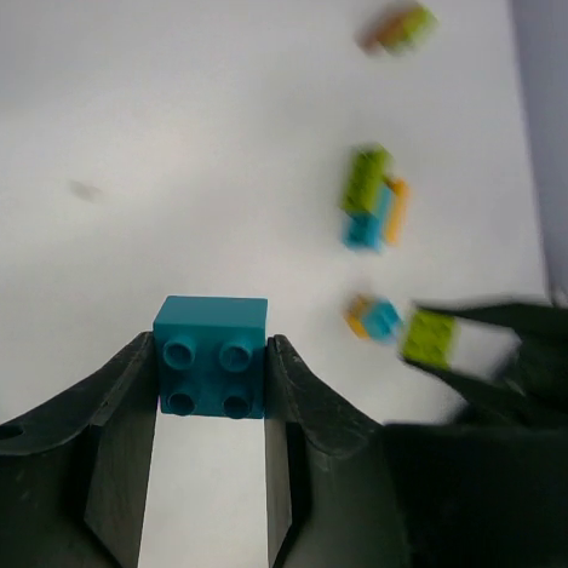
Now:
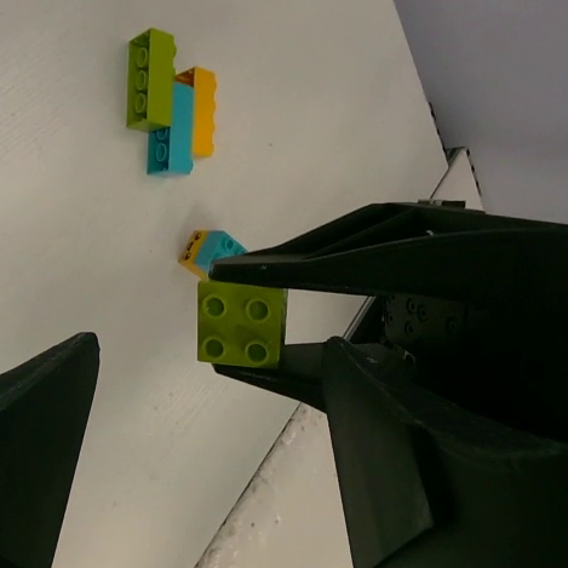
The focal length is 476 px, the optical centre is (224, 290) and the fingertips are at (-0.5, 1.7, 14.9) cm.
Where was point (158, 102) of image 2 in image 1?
[370, 197]
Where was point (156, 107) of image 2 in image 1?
[368, 200]
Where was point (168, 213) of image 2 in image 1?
[347, 277]
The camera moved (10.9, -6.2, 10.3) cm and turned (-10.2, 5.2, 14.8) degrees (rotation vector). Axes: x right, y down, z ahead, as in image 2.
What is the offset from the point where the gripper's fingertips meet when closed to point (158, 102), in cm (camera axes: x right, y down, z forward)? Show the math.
In image 1: (370, 197)
Lens distortion: small
Without the rotation = (370, 197) rotated by (10.2, -5.2, -14.8) degrees = (291, 78)
Shift in x = 291 − 158 = 133 px
Pixels from centre = 291 − 224 = 67 px
Depth = (focal length × move right − pixels from centre × move ahead) / shift = (476 × 10.9 − 67 × 10.3) / 133 = (5188.4 − 690.1) / 133 = 4498.3 / 133 = 33.8 cm
Right of the camera ≈ -4.7 cm
Down from the camera ≈ -13.5 cm
From the fingertips = (right, down, depth) − fingertips = (-4.7, -13.5, 33.8) − (-0.5, 1.7, 14.9) = (-4.2, -15.2, 18.9) cm
Would the fingertips close on that exact spot? no
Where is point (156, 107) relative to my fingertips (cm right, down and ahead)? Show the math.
In image 1: (368, 200)
Lens distortion: small
Without the rotation = (368, 200) rotated by (10.2, -5.2, -14.8) degrees = (290, 82)
Shift in x = 290 − 156 = 134 px
Pixels from centre = 290 − 224 = 66 px
Depth = (focal length × move right − pixels from centre × move ahead) / shift = (476 × 10.9 − 66 × 10.3) / 134 = (5188.4 − 679.8) / 134 = 4508.6 / 134 = 33.6 cm
Right of the camera = (x − centre x) × depth / focal length = (156 − 224) × 33.6 / 476 = -4.8 cm
Down from the camera = (y − centre y) × depth / focal length = (107 − 290) × 33.6 / 476 = -12.9 cm
From the fingertips = (right, down, depth) − fingertips = (-4.8, -12.9, 33.6) − (-0.5, 1.7, 14.9) = (-4.3, -14.6, 18.7) cm
Would the fingertips close on that exact spot? no
